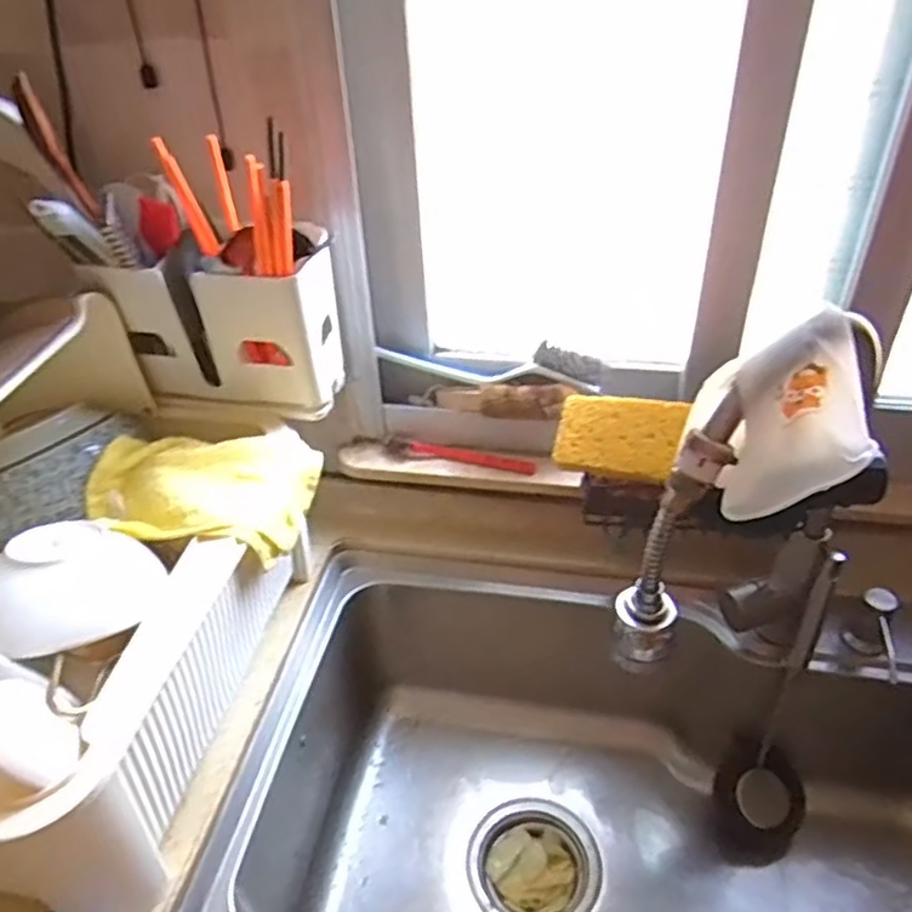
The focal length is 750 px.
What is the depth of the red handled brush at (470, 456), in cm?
83.6
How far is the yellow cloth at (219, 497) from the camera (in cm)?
68.1
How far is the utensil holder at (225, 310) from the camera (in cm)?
72.2
